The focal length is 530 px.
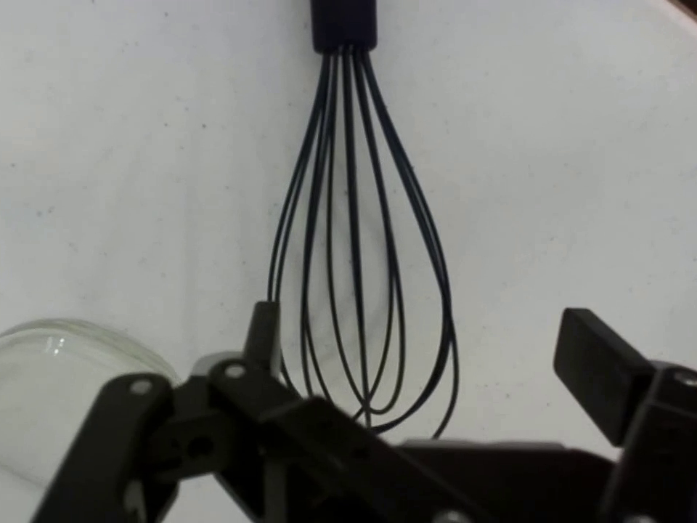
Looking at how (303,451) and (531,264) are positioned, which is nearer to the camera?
(303,451)

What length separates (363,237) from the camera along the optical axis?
0.21 meters

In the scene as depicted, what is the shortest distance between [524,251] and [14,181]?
0.20 metres

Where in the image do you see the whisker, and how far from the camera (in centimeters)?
(355, 232), 20.5 centimeters

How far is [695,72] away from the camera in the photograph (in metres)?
0.22

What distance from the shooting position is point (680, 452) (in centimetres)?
8.7

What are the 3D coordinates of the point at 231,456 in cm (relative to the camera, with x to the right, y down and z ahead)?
(-2.6, 4.2, 11.5)

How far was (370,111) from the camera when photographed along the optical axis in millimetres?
197

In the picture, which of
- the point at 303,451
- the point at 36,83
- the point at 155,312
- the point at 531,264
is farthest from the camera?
the point at 531,264

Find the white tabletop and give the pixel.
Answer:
(79, 166)

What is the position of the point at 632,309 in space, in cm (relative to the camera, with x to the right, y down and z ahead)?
(12.4, 2.1, 24.0)

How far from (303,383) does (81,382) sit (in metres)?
0.09

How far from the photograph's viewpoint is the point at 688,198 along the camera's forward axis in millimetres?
233

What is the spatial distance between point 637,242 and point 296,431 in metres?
0.20

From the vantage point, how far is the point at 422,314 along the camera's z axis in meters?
0.22

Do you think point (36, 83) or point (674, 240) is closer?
point (36, 83)

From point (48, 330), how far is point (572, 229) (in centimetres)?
21.2

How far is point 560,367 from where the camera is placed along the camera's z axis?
0.549ft

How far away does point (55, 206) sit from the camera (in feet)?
0.61
